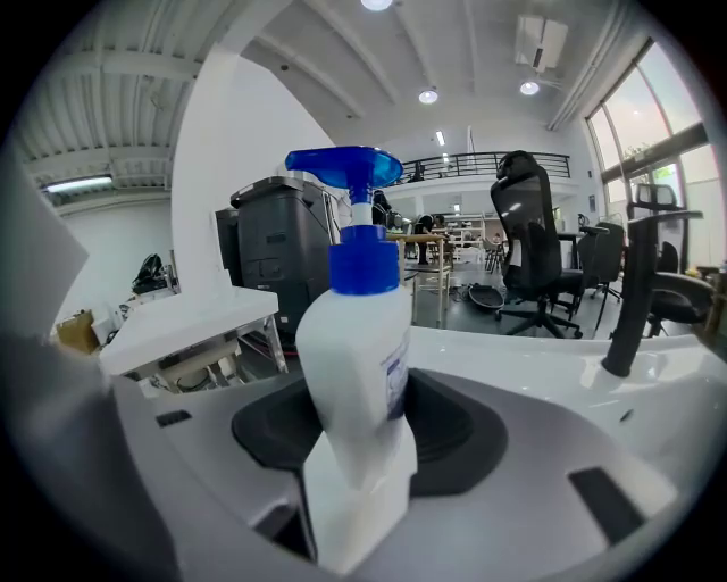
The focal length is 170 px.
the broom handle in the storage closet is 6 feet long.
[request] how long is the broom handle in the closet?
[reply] the broom handle is 6 feet long.
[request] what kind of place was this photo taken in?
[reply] it's a big indoor workspace with a high white ceiling and tall windows.
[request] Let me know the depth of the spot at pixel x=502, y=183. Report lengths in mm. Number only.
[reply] 753
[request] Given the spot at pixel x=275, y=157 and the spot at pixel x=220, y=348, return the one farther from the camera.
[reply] spot at pixel x=275, y=157
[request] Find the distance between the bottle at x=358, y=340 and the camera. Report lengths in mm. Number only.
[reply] 58
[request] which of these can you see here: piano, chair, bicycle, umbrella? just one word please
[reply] chair
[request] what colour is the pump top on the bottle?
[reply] the pump top is blue.
